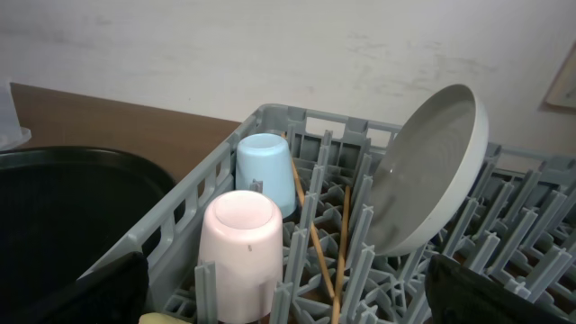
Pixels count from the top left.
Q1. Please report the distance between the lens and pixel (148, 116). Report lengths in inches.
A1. 25 inches

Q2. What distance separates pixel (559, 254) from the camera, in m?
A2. 0.24 meters

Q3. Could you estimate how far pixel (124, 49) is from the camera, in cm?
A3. 63 centimeters

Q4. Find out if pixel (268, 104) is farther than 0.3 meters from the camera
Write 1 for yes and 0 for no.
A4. 1

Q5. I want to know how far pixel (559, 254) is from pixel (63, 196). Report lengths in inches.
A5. 21 inches

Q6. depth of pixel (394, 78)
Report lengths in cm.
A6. 55 centimeters

